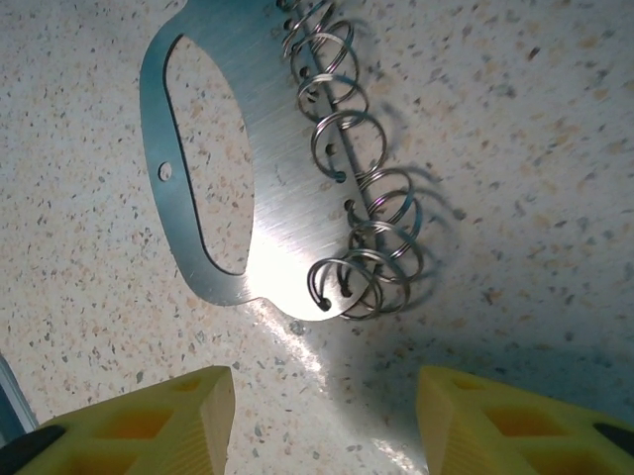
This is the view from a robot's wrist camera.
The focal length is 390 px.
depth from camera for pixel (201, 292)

Pixel (201, 292) sits about 5.7 in away.

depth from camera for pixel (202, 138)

Pixel (202, 138) sits about 6.0 in away.

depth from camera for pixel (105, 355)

Pixel (105, 355) sits about 6.5 in away.

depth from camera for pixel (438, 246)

Pixel (438, 246) sits about 4.4 in away.

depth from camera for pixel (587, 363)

Pixel (587, 363) sits about 3.7 in away.

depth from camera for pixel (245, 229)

Pixel (245, 229) sits about 5.5 in away.

